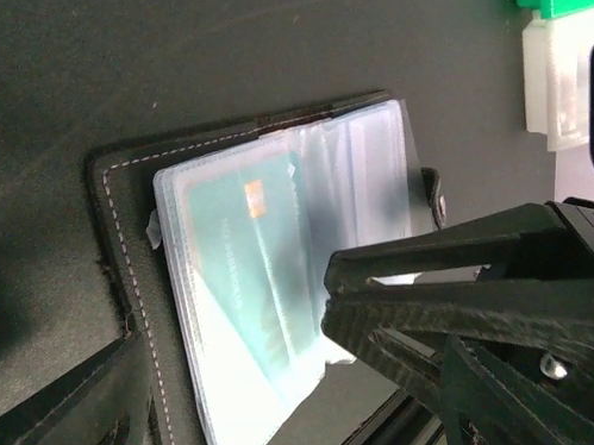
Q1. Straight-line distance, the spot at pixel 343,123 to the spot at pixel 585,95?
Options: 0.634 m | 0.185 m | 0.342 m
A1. 0.342 m

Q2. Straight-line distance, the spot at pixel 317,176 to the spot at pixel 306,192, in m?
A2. 0.008 m.

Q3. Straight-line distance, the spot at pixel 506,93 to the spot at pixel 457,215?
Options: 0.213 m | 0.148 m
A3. 0.148 m

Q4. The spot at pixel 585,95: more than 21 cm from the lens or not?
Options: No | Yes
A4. Yes

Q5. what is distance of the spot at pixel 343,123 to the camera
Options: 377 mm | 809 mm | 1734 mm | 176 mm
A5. 176 mm

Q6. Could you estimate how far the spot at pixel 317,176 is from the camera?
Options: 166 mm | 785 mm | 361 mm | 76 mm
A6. 166 mm

